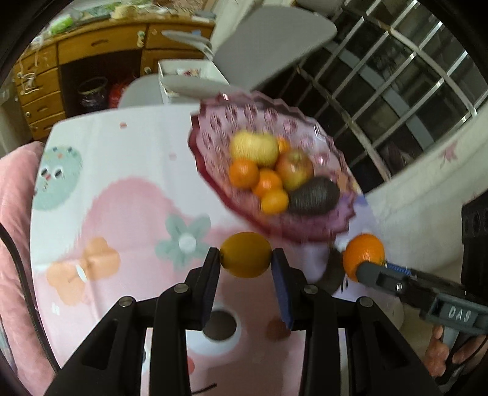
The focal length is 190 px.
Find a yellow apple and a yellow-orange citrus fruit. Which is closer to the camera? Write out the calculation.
Yellow apple: pixel (254, 148), depth ~ 23.8 cm
Yellow-orange citrus fruit: pixel (245, 254), depth ~ 11.1 cm
Depths: 11.1 < 23.8
Answer: yellow-orange citrus fruit
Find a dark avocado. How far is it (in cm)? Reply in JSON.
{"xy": [314, 195], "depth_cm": 23.0}
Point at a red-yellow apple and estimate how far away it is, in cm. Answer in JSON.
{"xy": [294, 167], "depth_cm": 26.0}
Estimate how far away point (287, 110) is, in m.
0.322
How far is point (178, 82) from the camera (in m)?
0.306
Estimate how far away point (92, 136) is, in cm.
21.4
